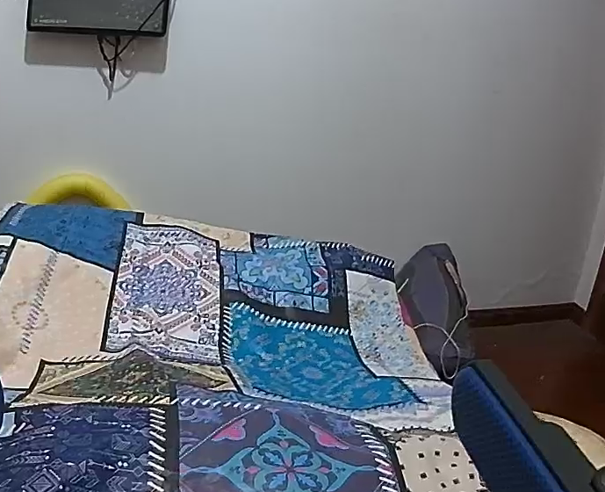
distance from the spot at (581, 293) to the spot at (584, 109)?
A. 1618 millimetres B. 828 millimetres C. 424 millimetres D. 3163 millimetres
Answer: B. 828 millimetres
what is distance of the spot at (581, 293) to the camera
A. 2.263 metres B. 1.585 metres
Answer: A. 2.263 metres
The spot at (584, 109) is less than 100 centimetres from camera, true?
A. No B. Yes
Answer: A. No
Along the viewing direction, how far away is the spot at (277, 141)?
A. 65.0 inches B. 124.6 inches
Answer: A. 65.0 inches
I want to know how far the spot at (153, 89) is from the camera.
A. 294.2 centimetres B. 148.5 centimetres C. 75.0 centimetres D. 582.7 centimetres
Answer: B. 148.5 centimetres
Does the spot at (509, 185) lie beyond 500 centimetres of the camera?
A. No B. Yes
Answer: A. No
